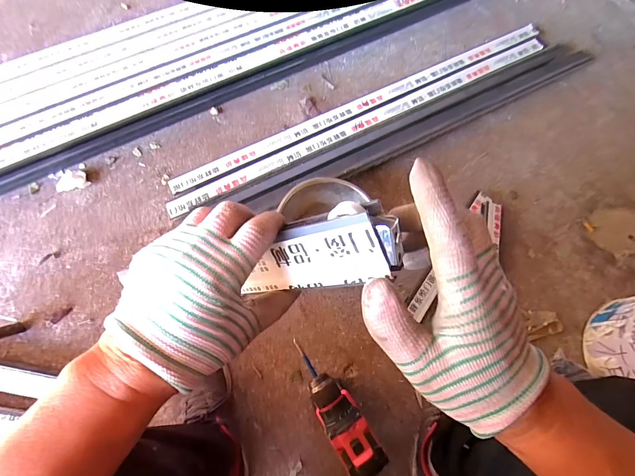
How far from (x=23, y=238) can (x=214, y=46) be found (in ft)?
2.21

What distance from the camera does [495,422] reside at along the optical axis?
0.654ft

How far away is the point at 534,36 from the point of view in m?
0.97

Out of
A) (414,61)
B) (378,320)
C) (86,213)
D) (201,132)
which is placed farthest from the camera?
(414,61)

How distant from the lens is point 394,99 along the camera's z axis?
2.964 feet

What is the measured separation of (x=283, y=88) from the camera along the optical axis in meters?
0.94

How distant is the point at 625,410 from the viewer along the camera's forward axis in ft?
0.92

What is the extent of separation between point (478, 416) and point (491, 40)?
1.11 m

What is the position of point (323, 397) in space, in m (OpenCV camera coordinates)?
(0.009, 0.233, 0.481)

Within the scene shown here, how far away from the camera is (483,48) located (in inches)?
38.00

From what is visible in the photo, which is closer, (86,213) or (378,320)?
(378,320)

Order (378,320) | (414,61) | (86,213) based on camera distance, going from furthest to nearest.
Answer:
(414,61), (86,213), (378,320)

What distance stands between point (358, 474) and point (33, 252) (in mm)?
822

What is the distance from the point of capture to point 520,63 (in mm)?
945

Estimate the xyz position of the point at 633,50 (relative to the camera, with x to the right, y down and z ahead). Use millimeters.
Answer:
(941, -559, 984)

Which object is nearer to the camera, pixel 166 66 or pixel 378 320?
pixel 378 320

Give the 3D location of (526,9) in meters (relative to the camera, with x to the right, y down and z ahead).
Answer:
(0.651, -0.713, 1.030)

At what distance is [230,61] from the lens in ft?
2.87

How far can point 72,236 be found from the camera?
77.4 cm

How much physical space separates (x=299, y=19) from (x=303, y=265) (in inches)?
36.41

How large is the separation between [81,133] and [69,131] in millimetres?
28

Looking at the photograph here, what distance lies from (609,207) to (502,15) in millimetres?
658

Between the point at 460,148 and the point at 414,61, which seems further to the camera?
the point at 414,61
